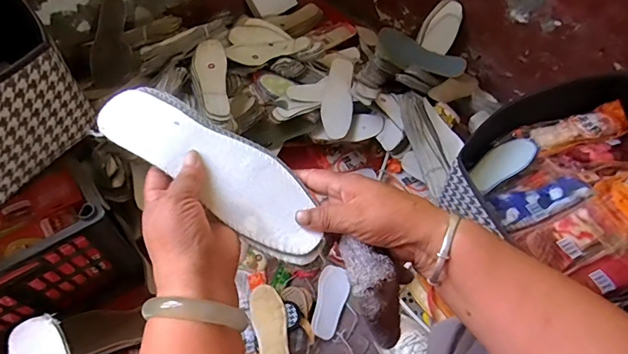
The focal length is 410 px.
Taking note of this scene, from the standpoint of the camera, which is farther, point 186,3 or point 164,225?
point 186,3

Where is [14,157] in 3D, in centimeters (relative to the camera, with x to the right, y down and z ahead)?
(-43.2, -2.9, 59.7)

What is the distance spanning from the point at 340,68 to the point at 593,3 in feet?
1.900

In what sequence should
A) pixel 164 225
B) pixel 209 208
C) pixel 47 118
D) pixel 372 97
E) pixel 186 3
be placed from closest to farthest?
pixel 164 225 < pixel 209 208 < pixel 47 118 < pixel 372 97 < pixel 186 3

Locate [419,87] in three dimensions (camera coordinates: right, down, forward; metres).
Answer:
(0.257, -0.219, 0.998)

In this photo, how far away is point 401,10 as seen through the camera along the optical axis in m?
1.262

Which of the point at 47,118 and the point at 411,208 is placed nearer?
the point at 411,208

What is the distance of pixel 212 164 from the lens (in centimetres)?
36.0

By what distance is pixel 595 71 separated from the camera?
0.990 metres

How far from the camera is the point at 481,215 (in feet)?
2.058

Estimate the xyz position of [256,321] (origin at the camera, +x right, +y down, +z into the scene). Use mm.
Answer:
(-107, 270, 767)

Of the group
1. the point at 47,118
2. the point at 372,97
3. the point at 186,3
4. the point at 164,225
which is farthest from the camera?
the point at 186,3

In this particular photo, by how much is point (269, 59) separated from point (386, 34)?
346 millimetres

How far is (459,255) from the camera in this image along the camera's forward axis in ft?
1.032

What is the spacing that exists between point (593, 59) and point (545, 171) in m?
0.447

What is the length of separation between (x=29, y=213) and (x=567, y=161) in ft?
3.436

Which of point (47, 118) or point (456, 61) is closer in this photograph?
point (47, 118)

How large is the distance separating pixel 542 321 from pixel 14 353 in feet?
1.831

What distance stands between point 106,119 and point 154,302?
0.172 m

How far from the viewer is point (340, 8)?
4.707 feet

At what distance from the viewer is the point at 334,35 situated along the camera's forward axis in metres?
1.213

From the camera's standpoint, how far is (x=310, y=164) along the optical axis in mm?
1044

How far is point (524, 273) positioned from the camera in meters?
0.305
